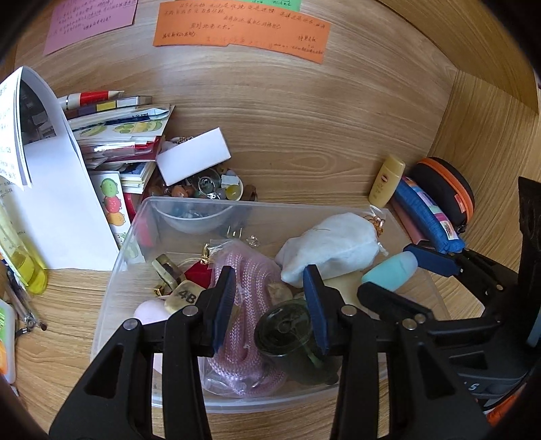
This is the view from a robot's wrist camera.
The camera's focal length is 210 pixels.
Q1. Compute the depth of the beige seashell at (277, 292) in camera coordinates. (in mm) Answer in a sentence.
A1. I'd estimate 137 mm.

Q2. distance between the white drawstring pouch at (331, 250) and the beige seashell at (277, 292)? (in mm) Tell me briefly.
A2. Estimated: 46 mm.

Q3. I want to know how far the trinket dish at (209, 189) is from the camera. (in mm) Answer in a sentence.
A3. I'd estimate 208 mm.

Q4. From this vantage point, how far off is the spot at pixel (208, 221)? (in mm) Tell me briefly.
A4. Roughly 194 mm from the viewpoint.

Q5. Depth reading at the white box at (193, 155)? (in mm) Answer in a sentence.
A5. That's 185 mm.

Q6. distance between the trinket dish at (209, 189) and the teal-and-white tube at (389, 270)? (in mm) Tell me briefly.
A6. approx 182 mm

Q7. Estimate, in the real 3D scene, the distance from the dark green jar at (288, 332) to the white box at (193, 155). (in mm) Answer in a sentence.
A7. It comes to 170 mm.

Q8. Looking at this photo, would you say the spot at pixel (189, 342) is nearer to the camera than the spot at pixel (305, 192)? (Y/N)
A8. Y

